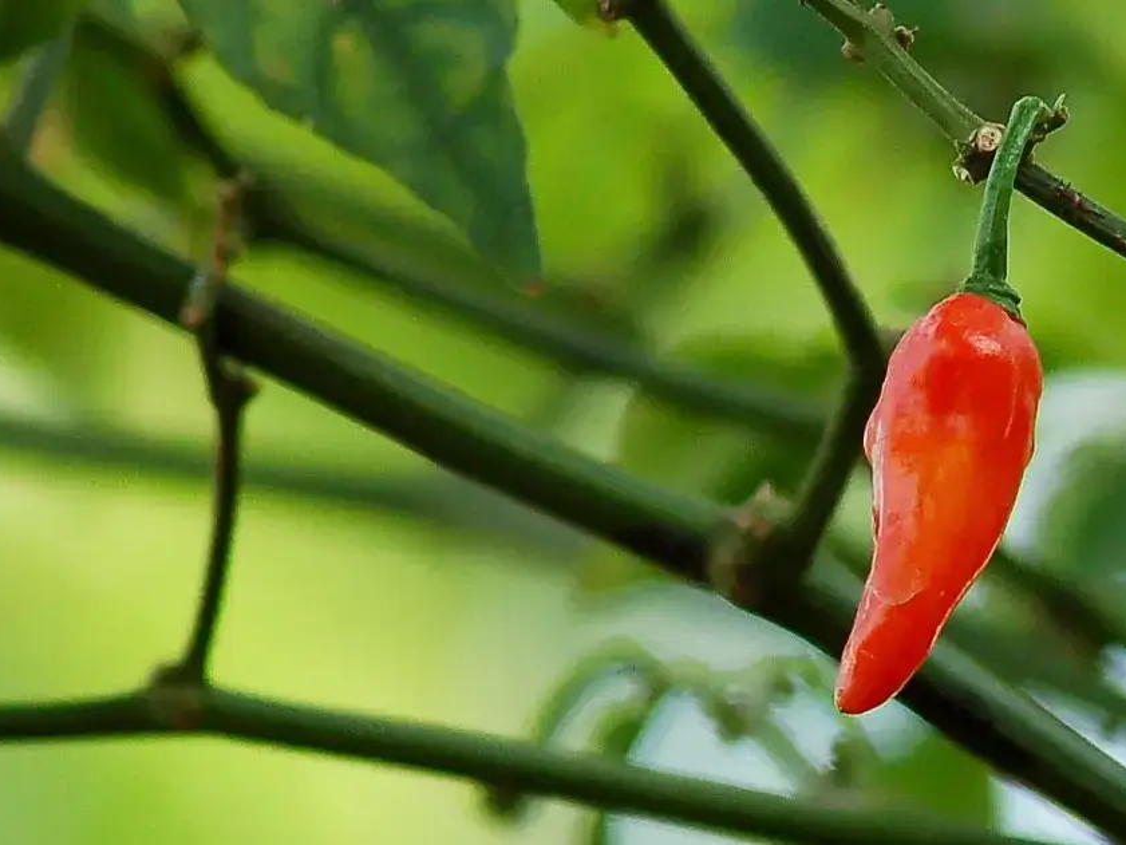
depth of pixel 407,3
(in inches) -> 10.8 in
Judge whether the ripe red pepper at 948,442 lies more than 23 in away from the camera. Return a boolean. -> false
In the actual world, the pepper stem at 1004,204 is how far from the ripe red pepper at 948,442? (in inches) -> 0.8 in
Is it the case that pixel 145,135 lies farther from the camera than pixel 441,36? Return a boolean. -> true
Find out if the pepper stem at 1004,204 is farther than 20 in from the camera
Return a boolean. -> false
